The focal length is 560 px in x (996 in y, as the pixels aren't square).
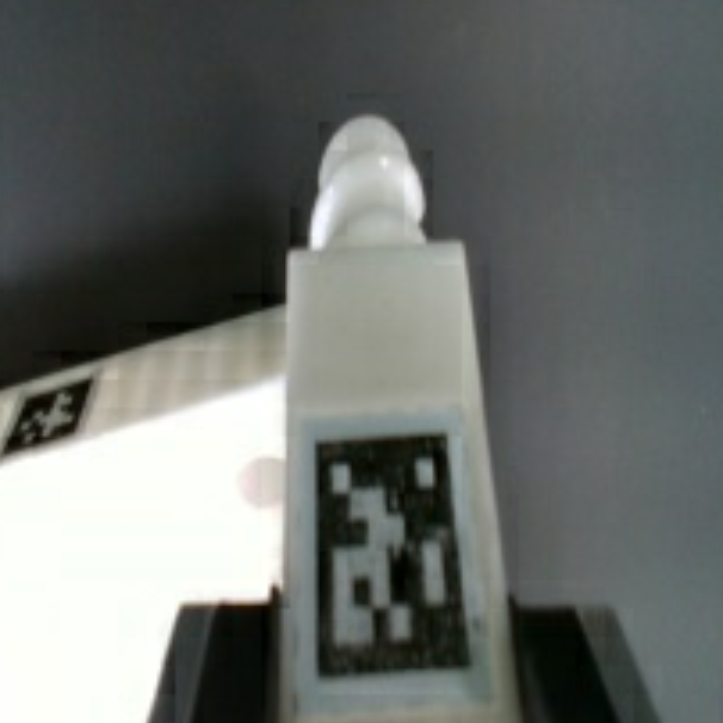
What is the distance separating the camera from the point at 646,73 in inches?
7.23

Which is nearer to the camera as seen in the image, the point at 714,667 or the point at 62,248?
the point at 62,248

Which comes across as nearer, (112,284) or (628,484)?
(112,284)

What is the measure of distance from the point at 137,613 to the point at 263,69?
11.1 centimetres

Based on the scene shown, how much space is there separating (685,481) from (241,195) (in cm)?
18.1

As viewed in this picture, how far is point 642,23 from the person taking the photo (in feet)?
0.590

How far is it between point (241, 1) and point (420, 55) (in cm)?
5.3

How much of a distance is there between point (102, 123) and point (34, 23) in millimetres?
21

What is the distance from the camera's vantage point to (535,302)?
0.195m

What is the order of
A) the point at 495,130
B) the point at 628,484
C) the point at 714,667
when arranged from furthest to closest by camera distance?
the point at 714,667
the point at 628,484
the point at 495,130

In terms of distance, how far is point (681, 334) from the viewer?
0.686ft

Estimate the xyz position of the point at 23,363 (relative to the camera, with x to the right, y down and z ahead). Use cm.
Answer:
(-10.1, 0.0, 16.9)

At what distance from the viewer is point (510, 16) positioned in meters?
0.172

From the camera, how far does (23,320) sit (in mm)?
166

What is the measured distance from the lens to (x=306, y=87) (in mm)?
166

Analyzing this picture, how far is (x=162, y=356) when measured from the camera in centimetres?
16.8

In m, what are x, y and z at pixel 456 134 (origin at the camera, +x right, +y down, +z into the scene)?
(0.030, -0.040, 0.177)
